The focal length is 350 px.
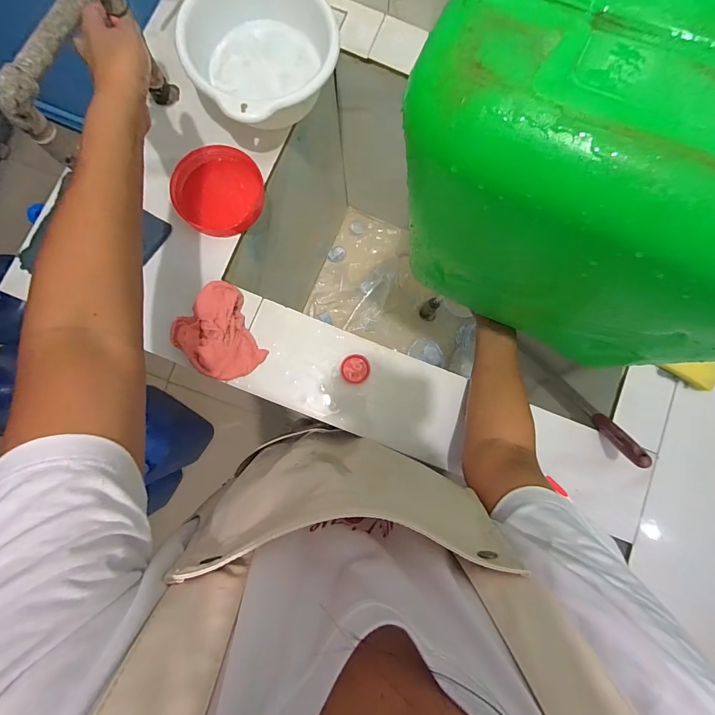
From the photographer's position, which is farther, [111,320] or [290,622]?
[111,320]

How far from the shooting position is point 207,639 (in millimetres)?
173

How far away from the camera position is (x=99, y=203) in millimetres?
277

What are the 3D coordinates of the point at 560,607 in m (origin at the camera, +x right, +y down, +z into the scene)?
(0.117, 0.144, 0.204)

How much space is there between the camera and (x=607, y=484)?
0.497 meters

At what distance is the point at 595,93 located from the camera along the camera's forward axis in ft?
0.588

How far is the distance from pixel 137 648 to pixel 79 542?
0.177ft

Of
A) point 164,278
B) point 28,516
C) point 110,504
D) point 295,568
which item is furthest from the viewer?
point 164,278

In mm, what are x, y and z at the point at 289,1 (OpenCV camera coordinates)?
(-92, -484, 481)

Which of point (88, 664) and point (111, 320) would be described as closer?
point (88, 664)

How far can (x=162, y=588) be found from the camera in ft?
0.617

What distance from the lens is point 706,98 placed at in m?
0.172

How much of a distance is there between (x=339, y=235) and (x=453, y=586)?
86.7 centimetres

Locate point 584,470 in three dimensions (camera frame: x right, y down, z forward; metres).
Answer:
(0.319, 0.159, 0.498)

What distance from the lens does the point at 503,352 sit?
473mm

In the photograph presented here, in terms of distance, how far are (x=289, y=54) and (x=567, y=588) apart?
2.275ft

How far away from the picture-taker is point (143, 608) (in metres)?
0.169

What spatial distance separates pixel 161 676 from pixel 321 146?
726 millimetres

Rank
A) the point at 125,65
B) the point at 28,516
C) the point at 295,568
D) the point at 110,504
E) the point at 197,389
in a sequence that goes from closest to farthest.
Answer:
the point at 28,516
the point at 110,504
the point at 295,568
the point at 125,65
the point at 197,389

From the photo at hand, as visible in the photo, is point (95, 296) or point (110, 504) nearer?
point (110, 504)

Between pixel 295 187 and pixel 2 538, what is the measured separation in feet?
1.961

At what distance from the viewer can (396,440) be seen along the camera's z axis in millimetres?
484

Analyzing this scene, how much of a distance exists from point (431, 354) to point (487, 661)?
0.757 metres
